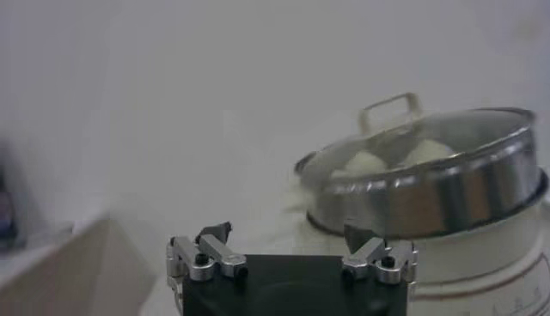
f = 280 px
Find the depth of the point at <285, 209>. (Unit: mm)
723 mm
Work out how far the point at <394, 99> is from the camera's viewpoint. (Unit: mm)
674 mm
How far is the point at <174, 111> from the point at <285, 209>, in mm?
368 mm
